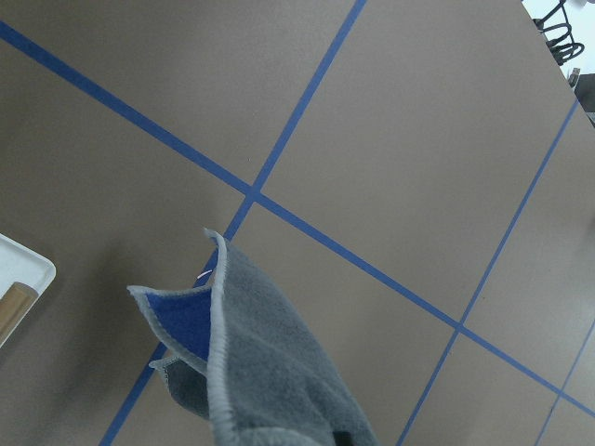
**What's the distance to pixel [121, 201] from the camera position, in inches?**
About 14.0 in from the camera.

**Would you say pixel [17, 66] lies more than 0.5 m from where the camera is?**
Nope

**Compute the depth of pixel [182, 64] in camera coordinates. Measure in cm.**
The camera is 35.8 cm from pixel [182, 64].

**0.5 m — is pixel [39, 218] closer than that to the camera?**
Yep

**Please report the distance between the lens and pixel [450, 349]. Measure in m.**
It's roughly 0.631 m from the lens.

